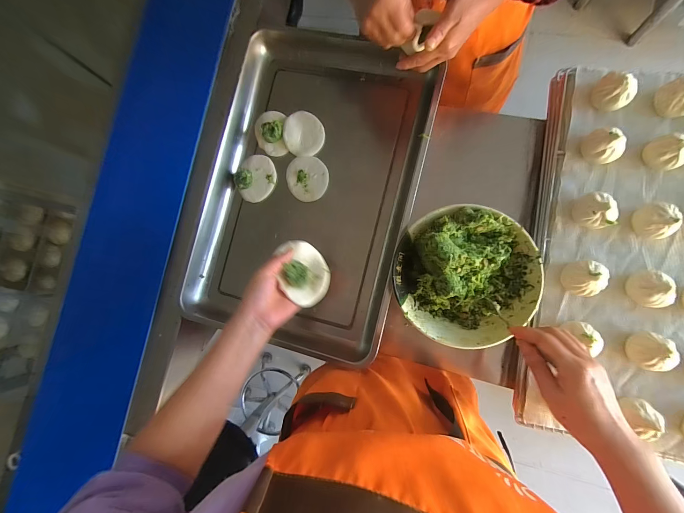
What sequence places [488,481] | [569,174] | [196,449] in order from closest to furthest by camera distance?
[488,481] < [196,449] < [569,174]

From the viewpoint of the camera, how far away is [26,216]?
844mm

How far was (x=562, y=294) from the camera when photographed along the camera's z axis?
459mm

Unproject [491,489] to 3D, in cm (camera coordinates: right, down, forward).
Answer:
(11.7, 18.3, 22.9)

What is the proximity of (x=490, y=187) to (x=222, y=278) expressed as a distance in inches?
22.23

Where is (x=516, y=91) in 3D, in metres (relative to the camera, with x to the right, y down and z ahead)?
(0.764, -0.727, 1.282)

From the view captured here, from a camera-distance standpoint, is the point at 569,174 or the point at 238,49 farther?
the point at 238,49

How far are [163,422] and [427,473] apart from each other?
268mm

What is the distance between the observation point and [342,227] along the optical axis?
0.582 m

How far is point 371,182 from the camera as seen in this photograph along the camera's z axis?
1.861 feet

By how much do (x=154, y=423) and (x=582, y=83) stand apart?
0.765 meters

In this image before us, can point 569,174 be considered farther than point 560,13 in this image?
No

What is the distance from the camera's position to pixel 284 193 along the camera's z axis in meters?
0.577

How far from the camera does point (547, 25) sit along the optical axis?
1148 mm

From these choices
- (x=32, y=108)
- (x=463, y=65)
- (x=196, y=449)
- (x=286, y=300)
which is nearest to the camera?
(x=196, y=449)

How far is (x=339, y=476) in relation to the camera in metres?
0.217

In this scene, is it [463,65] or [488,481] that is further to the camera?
[463,65]

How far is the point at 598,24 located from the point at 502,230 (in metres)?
1.289

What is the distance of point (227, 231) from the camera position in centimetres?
58.1

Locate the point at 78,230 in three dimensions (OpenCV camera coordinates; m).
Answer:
(-0.516, -0.050, 0.571)

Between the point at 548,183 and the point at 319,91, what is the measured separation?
449mm

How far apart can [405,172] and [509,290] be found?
0.266 meters

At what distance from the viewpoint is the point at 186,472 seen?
31.6 centimetres
